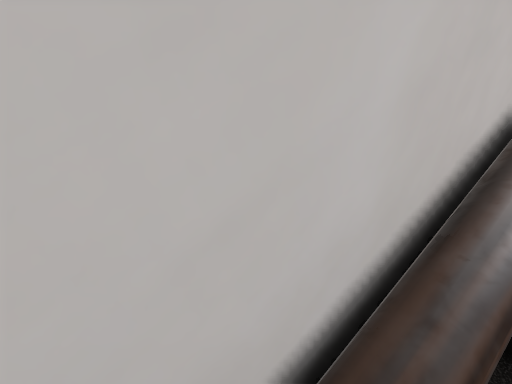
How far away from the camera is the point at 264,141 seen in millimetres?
135

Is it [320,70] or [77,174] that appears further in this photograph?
[320,70]

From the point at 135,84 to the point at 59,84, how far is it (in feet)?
0.060

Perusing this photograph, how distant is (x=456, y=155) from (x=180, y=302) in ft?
1.267

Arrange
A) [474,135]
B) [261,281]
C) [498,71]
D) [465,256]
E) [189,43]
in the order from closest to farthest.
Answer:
1. [189,43]
2. [261,281]
3. [465,256]
4. [498,71]
5. [474,135]

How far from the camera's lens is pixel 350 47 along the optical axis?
0.486 ft

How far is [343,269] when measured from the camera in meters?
0.282

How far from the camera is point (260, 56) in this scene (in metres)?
0.114

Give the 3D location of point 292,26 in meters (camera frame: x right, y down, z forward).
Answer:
(0.013, -0.060, 0.118)

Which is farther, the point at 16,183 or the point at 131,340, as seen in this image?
the point at 131,340

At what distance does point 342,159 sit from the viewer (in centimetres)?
19.1

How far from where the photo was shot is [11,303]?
3.55 inches

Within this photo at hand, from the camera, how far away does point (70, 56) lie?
75 mm

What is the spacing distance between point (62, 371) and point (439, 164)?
14.74 inches

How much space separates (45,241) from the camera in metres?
0.089

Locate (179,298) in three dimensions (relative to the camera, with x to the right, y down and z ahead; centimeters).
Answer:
(-3.3, 4.6, 14.1)

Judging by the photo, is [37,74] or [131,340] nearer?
[37,74]

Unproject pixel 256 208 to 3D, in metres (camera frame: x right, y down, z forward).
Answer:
(0.000, 0.008, 0.152)

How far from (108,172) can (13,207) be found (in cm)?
2.4

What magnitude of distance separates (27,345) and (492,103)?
50.6 cm

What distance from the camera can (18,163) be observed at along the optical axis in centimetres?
7.7

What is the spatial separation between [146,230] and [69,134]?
42 millimetres

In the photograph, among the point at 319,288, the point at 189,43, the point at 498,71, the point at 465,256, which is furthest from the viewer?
the point at 498,71
